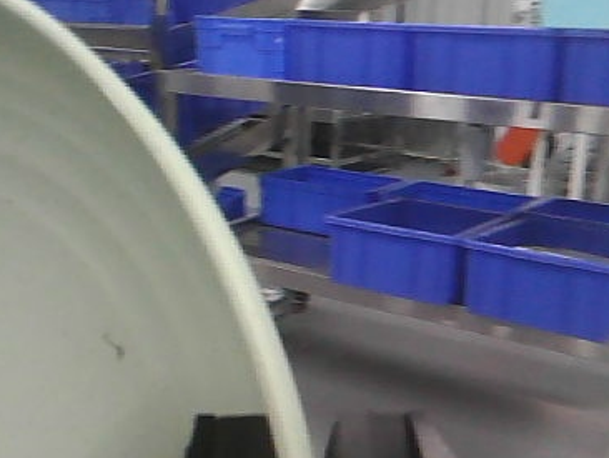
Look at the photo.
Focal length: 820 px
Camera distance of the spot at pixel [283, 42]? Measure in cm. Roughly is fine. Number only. 224
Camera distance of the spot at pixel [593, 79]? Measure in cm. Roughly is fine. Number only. 175
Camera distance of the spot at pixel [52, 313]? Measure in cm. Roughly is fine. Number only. 15
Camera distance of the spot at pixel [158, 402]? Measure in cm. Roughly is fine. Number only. 14
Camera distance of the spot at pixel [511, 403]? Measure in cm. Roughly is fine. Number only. 238
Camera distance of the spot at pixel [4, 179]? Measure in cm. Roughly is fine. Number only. 15
